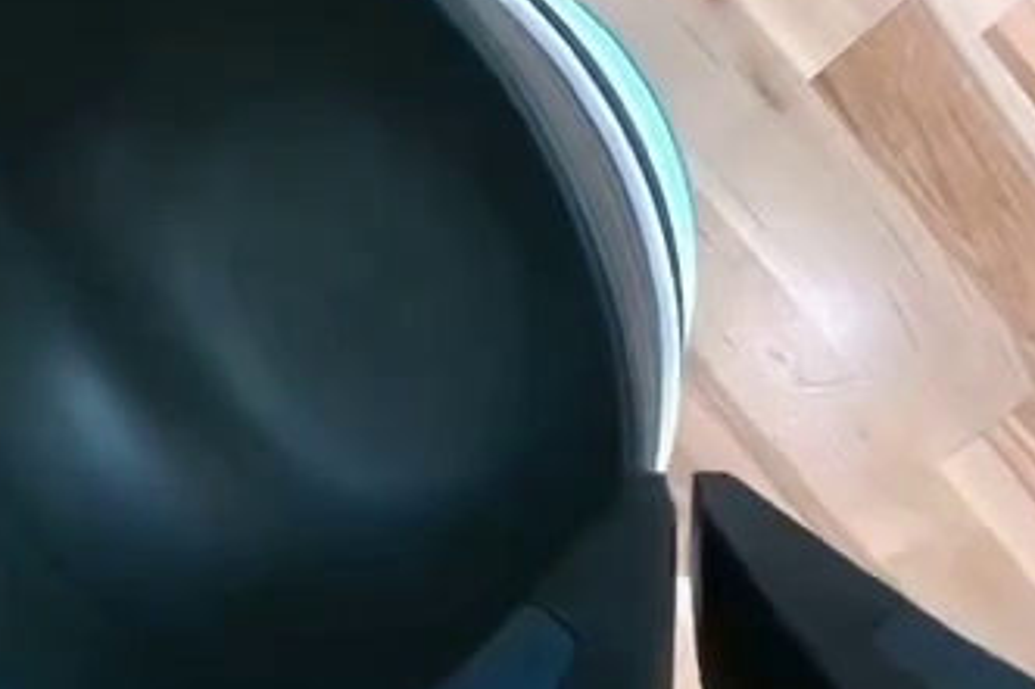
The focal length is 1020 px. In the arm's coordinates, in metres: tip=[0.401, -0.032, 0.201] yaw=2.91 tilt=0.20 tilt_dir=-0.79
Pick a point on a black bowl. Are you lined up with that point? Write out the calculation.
Black bowl: pixel (169, 247)
Spot straight below the gripper: (747, 232)
Gap right in the image ≈ -0.104 m
Gap up in the image ≈ 0.014 m
Image right, in the arm's axes = (cos(yaw), sin(yaw)) = (cos(2.91), sin(2.91)) = (-0.973, 0.230)
Image up, in the arm's axes = (-sin(yaw), cos(yaw)) = (-0.230, -0.973)
Move = gap right × image right + gap up × image up = -0.104 × (-0.973, 0.230) + 0.014 × (-0.230, -0.973) = (0.098, -0.038) m
Goal = tip + move = (0.401, -0.032) + (0.098, -0.038) = (0.499, -0.070) m
Length of the move = √(0.098² + (-0.038)²) = 0.105 m
Lined up (within 0.02 m)? 0.105 ≥ 0.02, so no
